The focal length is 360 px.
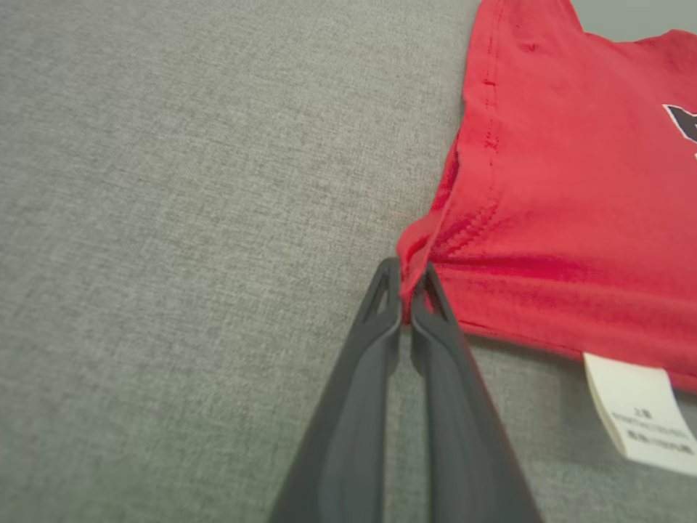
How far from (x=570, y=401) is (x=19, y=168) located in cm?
18.8

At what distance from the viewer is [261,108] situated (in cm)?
14.6

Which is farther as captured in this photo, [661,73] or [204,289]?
[661,73]

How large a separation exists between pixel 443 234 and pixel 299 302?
0.175 feet

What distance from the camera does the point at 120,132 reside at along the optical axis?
5.19 inches

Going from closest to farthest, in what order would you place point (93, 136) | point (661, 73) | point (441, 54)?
point (93, 136) < point (441, 54) < point (661, 73)

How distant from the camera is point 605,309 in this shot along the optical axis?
0.113m

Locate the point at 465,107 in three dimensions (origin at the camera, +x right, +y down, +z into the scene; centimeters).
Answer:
(5.6, -7.5, 16.0)

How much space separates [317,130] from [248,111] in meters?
0.028

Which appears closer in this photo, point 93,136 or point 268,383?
point 268,383

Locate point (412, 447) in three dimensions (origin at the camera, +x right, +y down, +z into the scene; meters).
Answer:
(0.017, 0.049, 0.092)

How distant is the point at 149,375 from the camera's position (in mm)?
96

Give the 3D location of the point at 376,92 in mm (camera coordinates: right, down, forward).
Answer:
(13, -79, 161)

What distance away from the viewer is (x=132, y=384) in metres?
0.095

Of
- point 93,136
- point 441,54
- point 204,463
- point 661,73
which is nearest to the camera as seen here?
point 204,463

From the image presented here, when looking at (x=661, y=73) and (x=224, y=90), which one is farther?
(x=661, y=73)

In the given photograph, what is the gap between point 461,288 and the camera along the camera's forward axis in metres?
0.116

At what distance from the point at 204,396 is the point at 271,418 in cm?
1.8

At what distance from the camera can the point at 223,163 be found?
129 millimetres

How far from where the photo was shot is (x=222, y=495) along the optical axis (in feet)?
0.281

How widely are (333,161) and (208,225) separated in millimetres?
51

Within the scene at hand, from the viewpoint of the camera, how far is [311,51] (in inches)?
6.80
